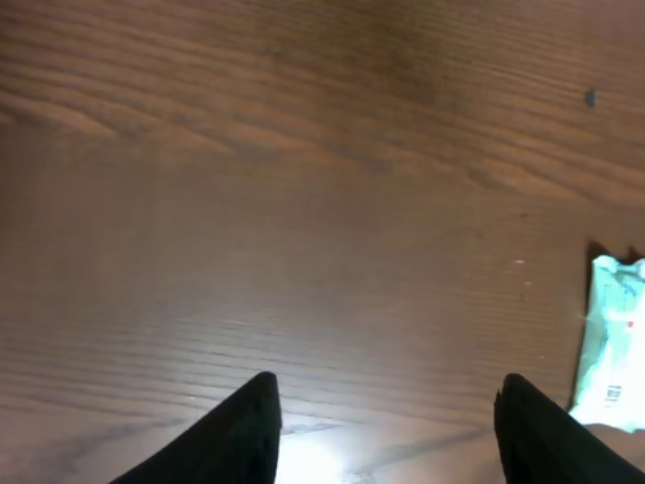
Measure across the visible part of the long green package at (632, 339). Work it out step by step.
True size ≈ 13.0 cm
Opposite edges: (619, 427), (644, 260)
Apparent size = √((644 - 619)² + (427 - 260)²) = 169 px
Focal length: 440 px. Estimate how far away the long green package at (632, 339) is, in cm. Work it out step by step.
Distance = focal length × true size / apparent size = 440 × 13.0 / 169 = 33.8 cm
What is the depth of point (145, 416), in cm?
28.7
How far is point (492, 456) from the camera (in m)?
0.33
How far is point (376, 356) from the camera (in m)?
0.31
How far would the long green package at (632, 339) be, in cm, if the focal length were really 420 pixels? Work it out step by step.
Distance = focal length × true size / apparent size = 420 × 13.0 / 169 = 32.3 cm
